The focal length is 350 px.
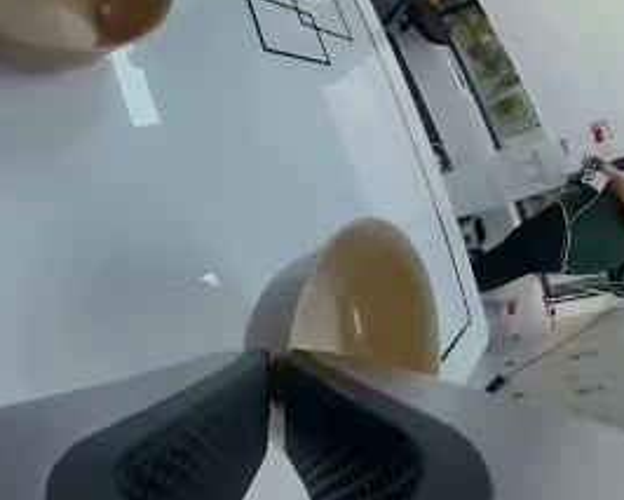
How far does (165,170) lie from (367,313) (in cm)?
13.2

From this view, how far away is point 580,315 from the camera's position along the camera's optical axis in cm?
227.1

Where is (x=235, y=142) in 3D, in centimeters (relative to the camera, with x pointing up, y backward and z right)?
(7.2, -22.6, -5.1)

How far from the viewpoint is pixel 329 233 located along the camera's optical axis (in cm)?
27.8

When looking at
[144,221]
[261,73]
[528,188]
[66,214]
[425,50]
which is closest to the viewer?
[66,214]

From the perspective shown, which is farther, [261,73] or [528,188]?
[528,188]

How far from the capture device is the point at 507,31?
7.133ft

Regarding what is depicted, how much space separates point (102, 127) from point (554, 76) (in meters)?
2.95

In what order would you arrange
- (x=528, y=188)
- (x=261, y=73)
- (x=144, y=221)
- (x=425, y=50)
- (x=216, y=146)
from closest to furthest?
1. (x=144, y=221)
2. (x=216, y=146)
3. (x=261, y=73)
4. (x=528, y=188)
5. (x=425, y=50)

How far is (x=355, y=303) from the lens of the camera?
170 mm

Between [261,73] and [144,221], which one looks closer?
[144,221]

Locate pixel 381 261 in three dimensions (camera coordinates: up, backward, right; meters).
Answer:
(-0.006, -0.162, 0.031)

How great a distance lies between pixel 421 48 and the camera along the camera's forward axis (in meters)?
2.30

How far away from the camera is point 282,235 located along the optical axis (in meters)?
0.24

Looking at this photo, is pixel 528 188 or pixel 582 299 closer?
pixel 528 188

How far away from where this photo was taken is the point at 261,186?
236 millimetres

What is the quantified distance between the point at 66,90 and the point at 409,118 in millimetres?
394

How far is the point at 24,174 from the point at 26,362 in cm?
8.4

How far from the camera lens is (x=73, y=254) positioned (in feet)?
0.48

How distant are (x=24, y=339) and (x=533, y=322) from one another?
2831mm

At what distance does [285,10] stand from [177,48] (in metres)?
0.15

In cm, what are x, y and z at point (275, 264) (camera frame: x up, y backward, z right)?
(-1.0, -23.3, -2.4)

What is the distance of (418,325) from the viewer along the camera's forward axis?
0.17 metres
